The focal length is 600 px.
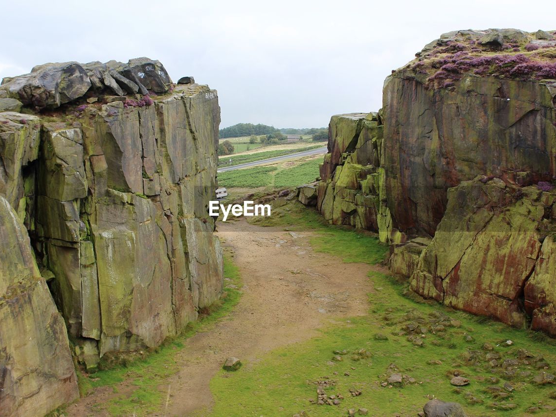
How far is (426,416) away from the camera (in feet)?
75.4

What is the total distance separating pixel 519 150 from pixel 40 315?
1023 inches

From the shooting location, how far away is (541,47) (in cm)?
3692

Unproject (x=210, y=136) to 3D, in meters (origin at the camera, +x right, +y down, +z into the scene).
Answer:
(-4.26, -4.54, 37.98)

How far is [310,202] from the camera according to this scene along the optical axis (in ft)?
192

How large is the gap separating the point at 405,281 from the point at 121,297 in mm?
19473

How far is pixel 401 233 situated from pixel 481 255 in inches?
374

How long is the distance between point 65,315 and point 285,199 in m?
37.6

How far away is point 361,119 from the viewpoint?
54911 mm

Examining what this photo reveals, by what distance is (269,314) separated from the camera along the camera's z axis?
35107mm

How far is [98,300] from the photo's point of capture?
86.9 feet

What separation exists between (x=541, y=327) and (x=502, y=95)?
514 inches

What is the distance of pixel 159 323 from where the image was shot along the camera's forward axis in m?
29.7

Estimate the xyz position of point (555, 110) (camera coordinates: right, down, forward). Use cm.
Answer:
(1509, -534, 3238)

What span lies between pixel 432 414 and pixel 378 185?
28.3 metres

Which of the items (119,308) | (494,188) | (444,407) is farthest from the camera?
(494,188)

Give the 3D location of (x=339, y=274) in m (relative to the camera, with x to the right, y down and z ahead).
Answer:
(4.30, 4.68, 42.18)

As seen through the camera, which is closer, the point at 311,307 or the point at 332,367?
the point at 332,367

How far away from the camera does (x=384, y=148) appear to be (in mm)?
42660

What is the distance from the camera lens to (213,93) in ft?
125

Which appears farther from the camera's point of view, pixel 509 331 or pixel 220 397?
pixel 509 331

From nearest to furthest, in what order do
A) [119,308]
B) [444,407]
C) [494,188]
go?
[444,407]
[119,308]
[494,188]
